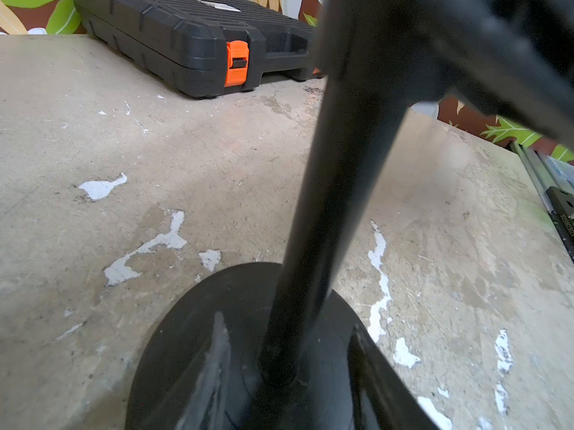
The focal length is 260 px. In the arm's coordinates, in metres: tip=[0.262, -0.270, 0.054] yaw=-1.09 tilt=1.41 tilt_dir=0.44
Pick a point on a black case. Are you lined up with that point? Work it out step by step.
Black case: pixel (171, 28)
Where the gripper would land, going straight down: (270, 393)
Gap right in the image ~ -0.143 m
Gap up in the image ~ 0.286 m
Image right, in the arm's axes = (cos(yaw), sin(yaw)) = (cos(-1.09), sin(-1.09)) = (0.462, -0.887)
Image up, in the arm's axes = (-sin(yaw), cos(yaw)) = (0.887, 0.462)
Move = gap right * image right + gap up * image up = -0.143 * (0.462, -0.887) + 0.286 * (0.887, 0.462) = (0.188, 0.259) m
New position = tip + move = (0.262, -0.270) + (0.188, 0.259) = (0.450, -0.011) m
Distance to move = sqrt(0.188**2 + 0.259**2) = 0.320 m
Lined up (within 0.02 m)? 0.320 >= 0.02, so no
